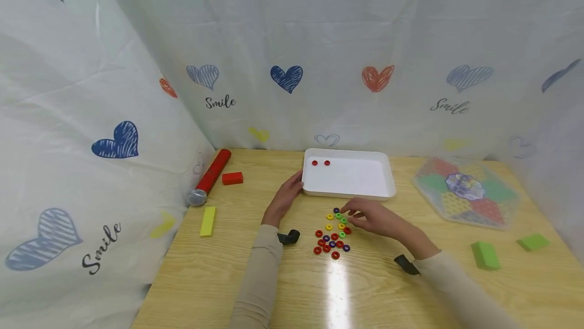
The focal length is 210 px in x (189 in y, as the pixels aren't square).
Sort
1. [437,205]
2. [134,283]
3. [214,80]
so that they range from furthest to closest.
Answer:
[437,205] → [214,80] → [134,283]

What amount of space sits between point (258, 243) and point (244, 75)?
444 millimetres

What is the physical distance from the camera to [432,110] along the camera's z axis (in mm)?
571

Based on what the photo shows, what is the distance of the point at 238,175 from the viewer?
2.211 ft

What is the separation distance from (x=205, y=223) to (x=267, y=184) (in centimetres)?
21.2

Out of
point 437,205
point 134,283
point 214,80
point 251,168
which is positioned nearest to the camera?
point 134,283

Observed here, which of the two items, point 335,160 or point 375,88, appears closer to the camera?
point 375,88

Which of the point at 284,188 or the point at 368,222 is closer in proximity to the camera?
the point at 368,222

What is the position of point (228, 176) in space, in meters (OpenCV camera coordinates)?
(-0.206, 0.040, 0.662)

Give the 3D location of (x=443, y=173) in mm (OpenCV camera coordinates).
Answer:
(475, 31, 673)

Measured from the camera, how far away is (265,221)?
52.9 cm

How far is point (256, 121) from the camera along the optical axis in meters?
0.653

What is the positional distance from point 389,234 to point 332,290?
19.0cm

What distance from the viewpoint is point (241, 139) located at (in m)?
0.738

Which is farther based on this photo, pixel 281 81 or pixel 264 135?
pixel 264 135

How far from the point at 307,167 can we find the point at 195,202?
14.19 inches

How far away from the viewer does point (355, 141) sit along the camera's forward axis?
0.698 metres

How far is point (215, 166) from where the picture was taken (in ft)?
2.223

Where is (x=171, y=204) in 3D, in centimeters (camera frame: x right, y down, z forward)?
(-30.8, 11.0, 53.1)

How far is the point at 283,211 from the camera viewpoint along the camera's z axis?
55.5 cm

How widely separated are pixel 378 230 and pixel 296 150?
415 mm

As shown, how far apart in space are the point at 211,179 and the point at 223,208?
0.380 ft

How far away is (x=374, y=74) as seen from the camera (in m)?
0.487
